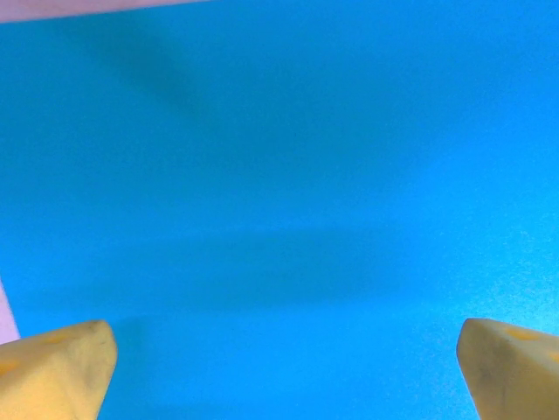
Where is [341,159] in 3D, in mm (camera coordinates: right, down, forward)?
(18, -15, 102)

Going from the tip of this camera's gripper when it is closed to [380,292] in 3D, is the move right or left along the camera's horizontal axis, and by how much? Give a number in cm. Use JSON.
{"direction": "right", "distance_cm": 3.2}

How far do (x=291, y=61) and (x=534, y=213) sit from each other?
8.9 cm

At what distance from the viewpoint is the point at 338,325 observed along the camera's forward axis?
11.6 centimetres

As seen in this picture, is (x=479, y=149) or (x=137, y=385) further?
(x=137, y=385)

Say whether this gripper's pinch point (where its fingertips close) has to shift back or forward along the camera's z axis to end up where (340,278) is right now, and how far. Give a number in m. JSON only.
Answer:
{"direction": "forward", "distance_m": 0.018}

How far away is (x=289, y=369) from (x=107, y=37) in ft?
0.388

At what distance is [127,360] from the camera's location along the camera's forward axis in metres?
0.119

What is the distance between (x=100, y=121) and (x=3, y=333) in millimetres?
82

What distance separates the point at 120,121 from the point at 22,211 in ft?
0.142

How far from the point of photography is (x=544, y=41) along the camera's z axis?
9.4 cm

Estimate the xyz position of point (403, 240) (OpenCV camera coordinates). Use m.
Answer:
(0.039, 0.010, 0.109)

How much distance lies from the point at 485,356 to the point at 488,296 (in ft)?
0.123

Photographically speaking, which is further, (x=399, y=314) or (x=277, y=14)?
(x=399, y=314)

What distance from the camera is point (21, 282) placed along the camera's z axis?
111 millimetres

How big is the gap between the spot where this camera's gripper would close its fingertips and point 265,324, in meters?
0.024

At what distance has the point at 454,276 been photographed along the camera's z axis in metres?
0.112

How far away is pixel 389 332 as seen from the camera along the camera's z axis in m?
0.117

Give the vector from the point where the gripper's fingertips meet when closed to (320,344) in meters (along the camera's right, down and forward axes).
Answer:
(0.012, 0.011, 0.024)

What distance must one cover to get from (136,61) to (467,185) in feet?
0.338

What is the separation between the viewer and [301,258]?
0.110m

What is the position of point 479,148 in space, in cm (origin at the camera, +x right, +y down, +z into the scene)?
(5.9, -1.8, 10.1)

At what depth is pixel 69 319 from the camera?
0.378 ft

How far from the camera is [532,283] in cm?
11.3
